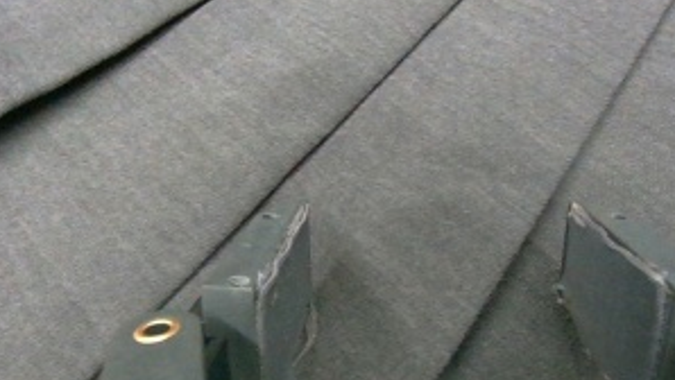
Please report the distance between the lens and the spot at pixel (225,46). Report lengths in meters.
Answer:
It's about 0.146 m away.
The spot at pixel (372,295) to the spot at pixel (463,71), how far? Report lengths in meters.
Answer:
approx 0.065 m
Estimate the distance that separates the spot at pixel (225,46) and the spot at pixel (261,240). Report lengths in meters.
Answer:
0.086 m or so.
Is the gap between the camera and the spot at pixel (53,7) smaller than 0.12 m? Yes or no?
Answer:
no
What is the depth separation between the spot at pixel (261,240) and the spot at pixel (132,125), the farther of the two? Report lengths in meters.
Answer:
By about 0.059 m.
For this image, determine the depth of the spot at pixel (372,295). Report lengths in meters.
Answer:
Somewhere near 0.105 m.
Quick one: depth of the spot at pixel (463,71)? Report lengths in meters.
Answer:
Estimated at 0.129 m.
